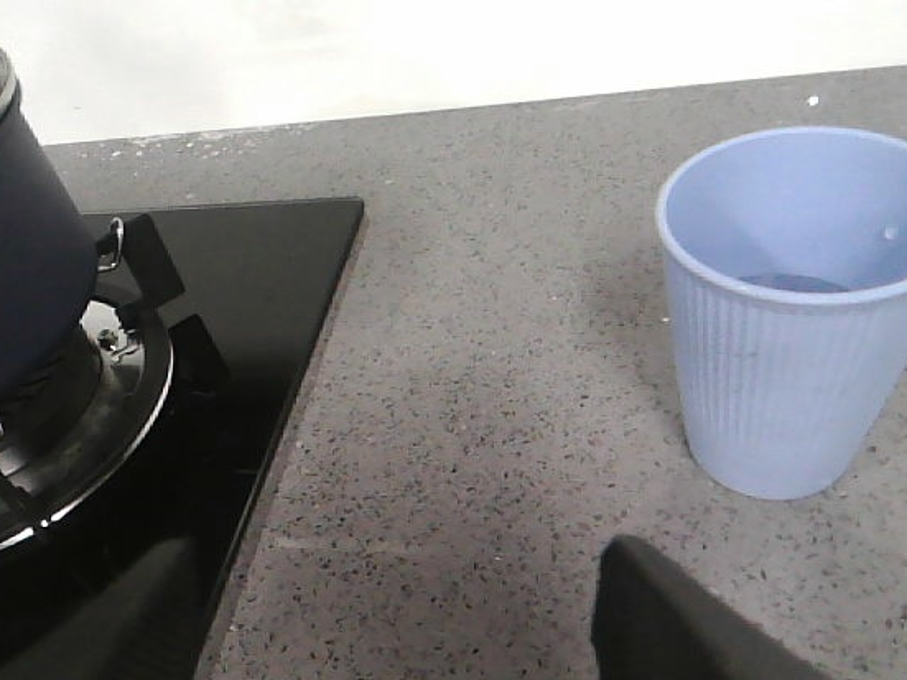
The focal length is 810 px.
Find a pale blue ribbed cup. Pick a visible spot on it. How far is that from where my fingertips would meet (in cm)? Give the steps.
Where the fingertips would meet: at (415, 598), depth ≈ 11.7 cm
Pale blue ribbed cup: at (792, 229), depth ≈ 27.2 cm
Ahead = object depth − fingertip depth = 27.2 − 11.7 = 15.5 cm
Right of the fingertips ≈ 12.9 cm
Down from the fingertips ≈ -8.1 cm
Straight-line distance = √(ahead² + right² + down²) = √(15.5² + 12.9² + (-8.1)²) = 21.7 cm
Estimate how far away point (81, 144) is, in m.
0.592
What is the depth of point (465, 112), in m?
0.519
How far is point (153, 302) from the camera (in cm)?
41.2
